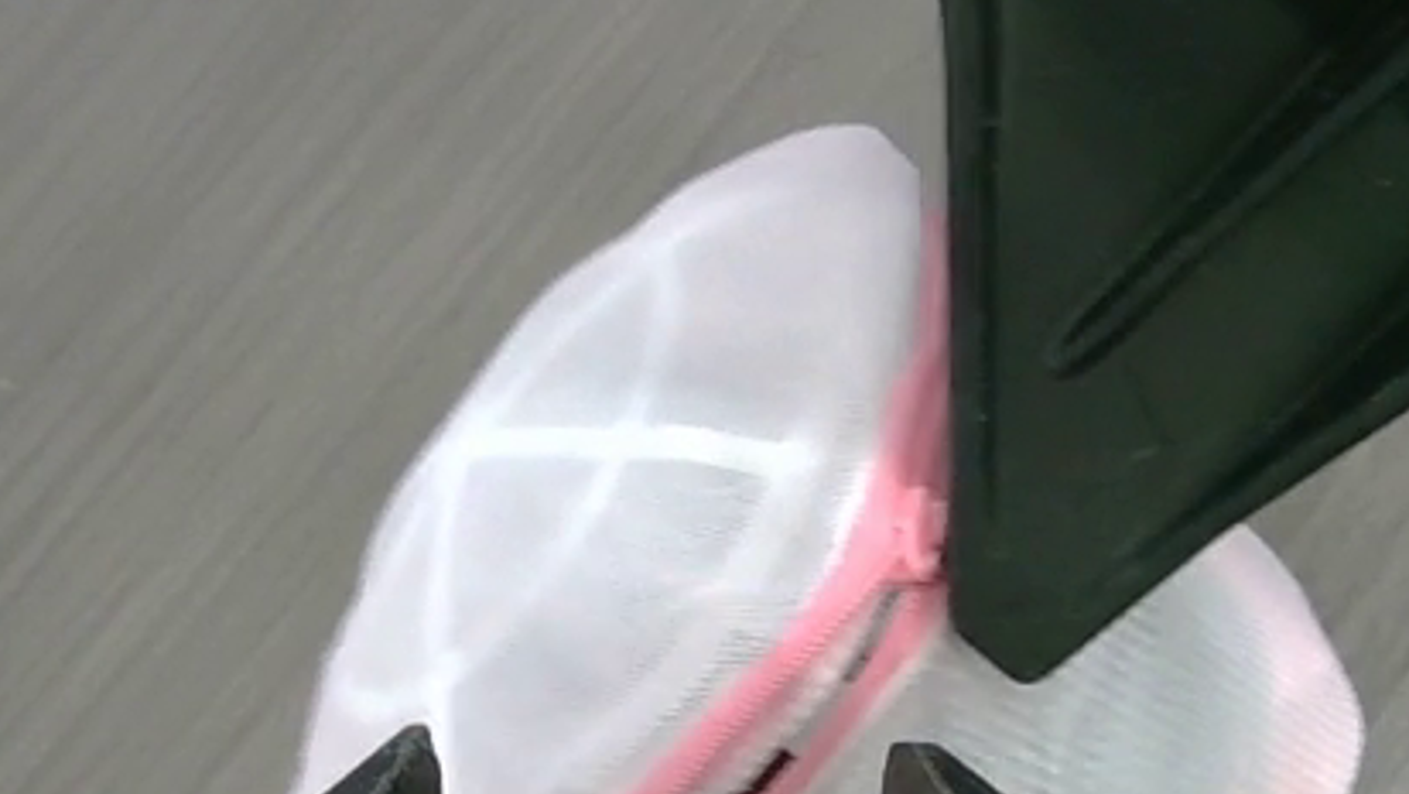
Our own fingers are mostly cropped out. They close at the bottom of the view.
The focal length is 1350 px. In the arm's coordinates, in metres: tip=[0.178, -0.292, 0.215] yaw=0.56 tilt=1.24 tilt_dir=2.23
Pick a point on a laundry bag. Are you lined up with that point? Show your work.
Laundry bag: pixel (651, 600)
Going straight down, the gripper lands at: (694, 781)
Offset right in the picture ≈ -0.004 m
Offset up in the picture ≈ 0.022 m
Picture right, in the arm's axes = (cos(yaw), sin(yaw)) = (cos(0.56), sin(0.56)) = (0.847, 0.531)
Picture up, in the arm's axes = (-sin(yaw), cos(yaw)) = (-0.531, 0.847)
Move = offset right * picture right + offset up * picture up = -0.004 * (0.847, 0.531) + 0.022 * (-0.531, 0.847) = (-0.015, 0.017) m
Target = tip + move = (0.178, -0.292) + (-0.015, 0.017) = (0.163, -0.275) m
Distance to move = sqrt((-0.015)^2 + 0.017^2) = 0.023 m
Lined up (within 0.02 m)? 0.023 >= 0.02, so no
